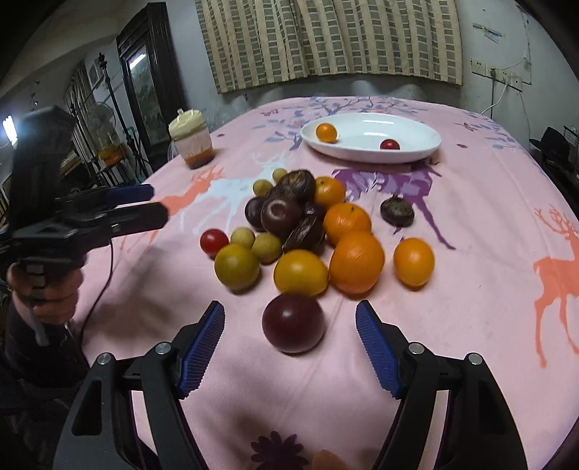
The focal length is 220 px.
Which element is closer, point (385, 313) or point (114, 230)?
point (114, 230)

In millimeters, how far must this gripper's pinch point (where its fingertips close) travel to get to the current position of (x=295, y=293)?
11

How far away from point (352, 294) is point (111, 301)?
0.271 metres

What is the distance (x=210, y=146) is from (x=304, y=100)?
1.516ft

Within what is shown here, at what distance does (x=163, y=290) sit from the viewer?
0.203m

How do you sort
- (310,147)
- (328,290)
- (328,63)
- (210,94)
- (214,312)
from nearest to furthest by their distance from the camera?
(214,312)
(328,290)
(310,147)
(328,63)
(210,94)

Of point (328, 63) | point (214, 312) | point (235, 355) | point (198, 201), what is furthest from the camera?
point (328, 63)

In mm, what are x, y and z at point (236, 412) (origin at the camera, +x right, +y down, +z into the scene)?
(-34, 103, 107)

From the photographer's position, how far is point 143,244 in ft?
0.886

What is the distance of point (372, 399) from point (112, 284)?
313 mm

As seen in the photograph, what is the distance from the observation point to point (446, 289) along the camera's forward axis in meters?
0.145

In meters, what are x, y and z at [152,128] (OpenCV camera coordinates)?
(-1.130, -0.967, 1.372)

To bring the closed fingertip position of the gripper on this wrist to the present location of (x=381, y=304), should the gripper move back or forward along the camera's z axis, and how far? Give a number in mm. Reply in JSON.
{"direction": "forward", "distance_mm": 23}

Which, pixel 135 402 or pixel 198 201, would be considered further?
pixel 198 201

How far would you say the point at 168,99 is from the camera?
117.3 cm

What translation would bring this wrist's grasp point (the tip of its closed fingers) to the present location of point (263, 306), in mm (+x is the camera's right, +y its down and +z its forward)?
(-23, 11, 42)

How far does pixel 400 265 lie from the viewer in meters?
0.151

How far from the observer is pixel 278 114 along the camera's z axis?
606 millimetres

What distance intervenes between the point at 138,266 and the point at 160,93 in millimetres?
1612

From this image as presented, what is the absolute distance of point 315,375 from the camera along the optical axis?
0.409 feet

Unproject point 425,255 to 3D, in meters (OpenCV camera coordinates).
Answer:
(0.099, 0.007, 0.143)

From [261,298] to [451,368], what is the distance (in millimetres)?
146

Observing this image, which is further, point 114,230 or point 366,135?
point 366,135

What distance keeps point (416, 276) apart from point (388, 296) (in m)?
0.027

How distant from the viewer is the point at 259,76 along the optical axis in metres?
1.018

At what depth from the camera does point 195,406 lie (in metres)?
0.109

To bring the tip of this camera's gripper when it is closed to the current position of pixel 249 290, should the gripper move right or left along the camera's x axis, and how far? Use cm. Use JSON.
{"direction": "left", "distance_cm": 3.6}
